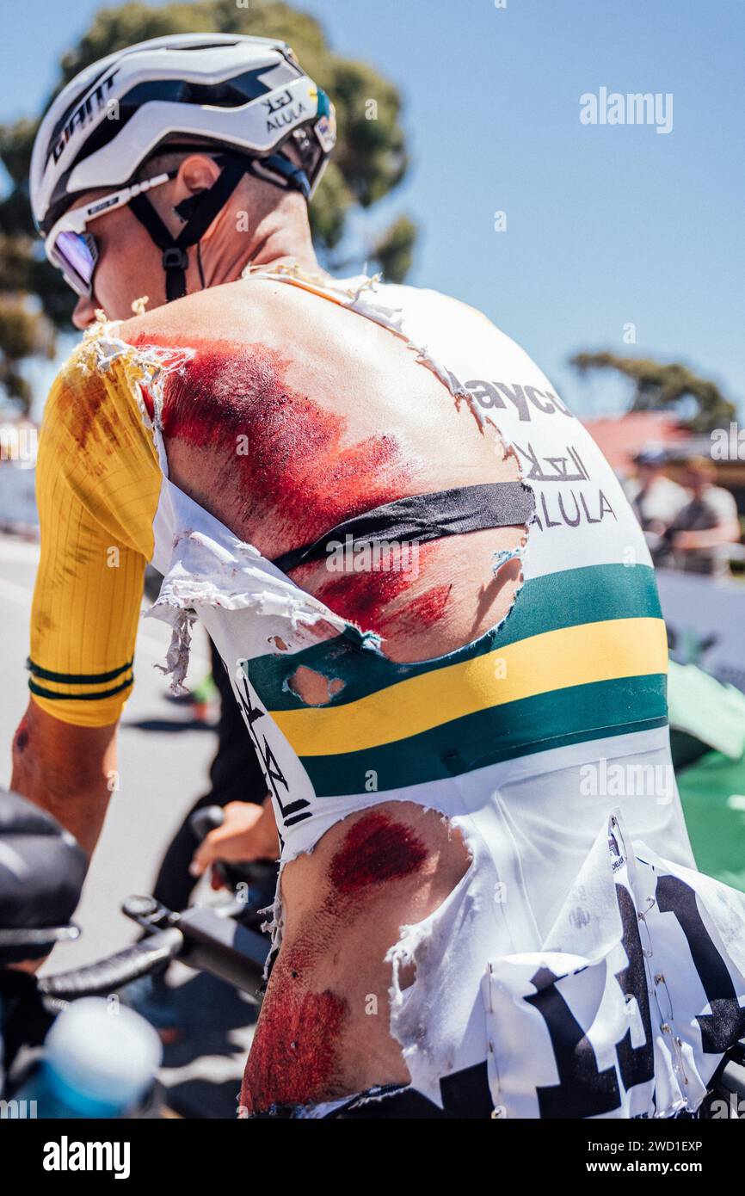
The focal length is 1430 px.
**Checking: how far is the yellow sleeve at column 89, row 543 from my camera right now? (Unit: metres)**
0.977

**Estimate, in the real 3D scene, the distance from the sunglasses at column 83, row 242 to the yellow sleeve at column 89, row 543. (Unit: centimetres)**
33.5

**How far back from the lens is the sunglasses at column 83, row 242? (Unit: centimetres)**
118.5

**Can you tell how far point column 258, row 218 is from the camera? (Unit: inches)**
44.3

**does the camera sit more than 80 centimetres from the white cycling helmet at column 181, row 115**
yep

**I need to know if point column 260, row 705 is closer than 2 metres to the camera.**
yep

